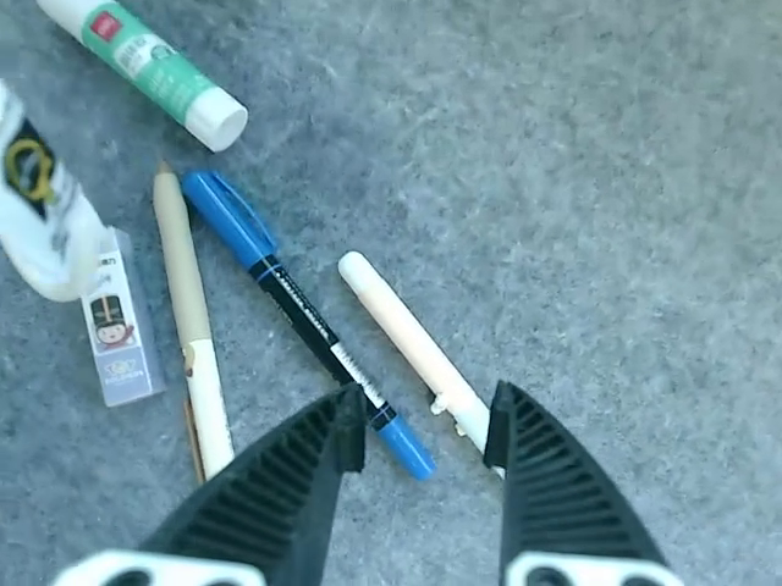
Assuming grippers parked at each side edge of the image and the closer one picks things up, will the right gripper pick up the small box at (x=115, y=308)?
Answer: no
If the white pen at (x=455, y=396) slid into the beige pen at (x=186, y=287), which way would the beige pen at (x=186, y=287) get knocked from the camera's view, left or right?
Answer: left
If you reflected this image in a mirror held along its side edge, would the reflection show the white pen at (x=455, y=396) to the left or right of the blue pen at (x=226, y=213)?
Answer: left
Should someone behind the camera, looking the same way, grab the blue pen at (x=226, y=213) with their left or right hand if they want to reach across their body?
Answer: right
